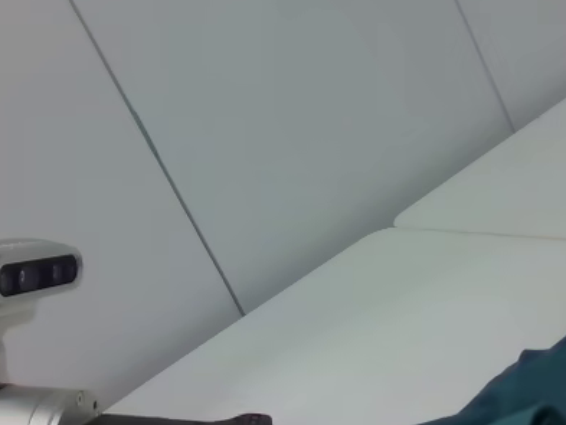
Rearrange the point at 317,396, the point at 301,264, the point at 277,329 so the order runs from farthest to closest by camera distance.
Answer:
1. the point at 301,264
2. the point at 277,329
3. the point at 317,396

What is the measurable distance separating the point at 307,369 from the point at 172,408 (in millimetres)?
138

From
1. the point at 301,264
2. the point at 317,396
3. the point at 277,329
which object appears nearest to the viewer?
the point at 317,396

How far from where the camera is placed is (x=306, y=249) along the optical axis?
0.943m

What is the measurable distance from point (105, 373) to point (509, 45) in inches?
23.11

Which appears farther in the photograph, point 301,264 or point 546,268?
point 301,264

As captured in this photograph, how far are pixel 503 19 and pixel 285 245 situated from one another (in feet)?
1.225

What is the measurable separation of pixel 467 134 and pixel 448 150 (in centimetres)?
3.1

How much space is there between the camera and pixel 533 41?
103.8cm

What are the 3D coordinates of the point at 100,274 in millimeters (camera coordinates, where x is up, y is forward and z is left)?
(-60, 852, 179)

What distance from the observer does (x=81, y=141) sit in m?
0.831

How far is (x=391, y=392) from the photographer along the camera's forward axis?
23.37 inches

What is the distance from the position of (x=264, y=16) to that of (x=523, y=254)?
1.236 ft

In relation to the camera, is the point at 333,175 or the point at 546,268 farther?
the point at 333,175

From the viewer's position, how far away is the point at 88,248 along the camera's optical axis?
844 millimetres

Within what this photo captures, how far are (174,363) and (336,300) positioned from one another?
17.7 cm

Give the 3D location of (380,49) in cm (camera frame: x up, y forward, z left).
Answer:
(17.9, 95.8, -10.8)

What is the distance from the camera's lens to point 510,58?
40.47 inches

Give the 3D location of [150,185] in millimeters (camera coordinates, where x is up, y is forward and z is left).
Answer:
(27, 863, 132)

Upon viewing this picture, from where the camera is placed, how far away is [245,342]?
0.816 m

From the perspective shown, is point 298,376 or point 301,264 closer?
point 298,376

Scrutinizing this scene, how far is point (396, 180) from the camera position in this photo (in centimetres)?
98.1

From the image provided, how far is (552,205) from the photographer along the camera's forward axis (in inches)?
29.63
